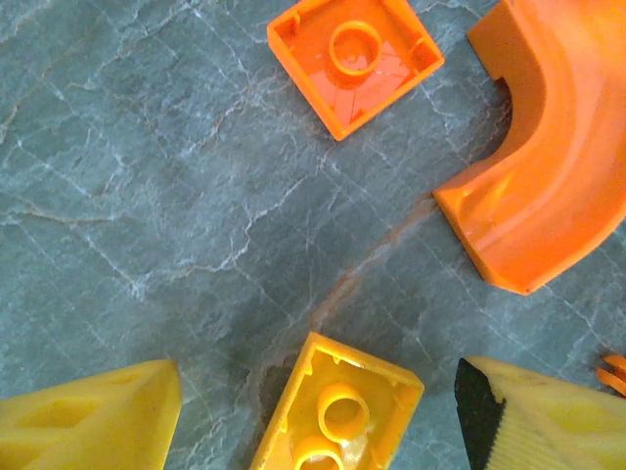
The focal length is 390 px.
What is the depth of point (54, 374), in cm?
10.5
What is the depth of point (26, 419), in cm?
6.8
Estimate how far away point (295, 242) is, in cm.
10.7
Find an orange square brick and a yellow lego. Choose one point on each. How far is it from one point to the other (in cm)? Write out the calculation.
Orange square brick: at (353, 54), depth ≈ 9.8 cm
Yellow lego: at (346, 406), depth ≈ 10.1 cm
Gap in the image plane ≈ 9.1 cm
Depth gap = 10.1 − 9.8 = 0.3 cm
Straight-line distance = √(gap in the image plane² + depth gap²) = √(9.1² + 0.3²) = 9.1 cm
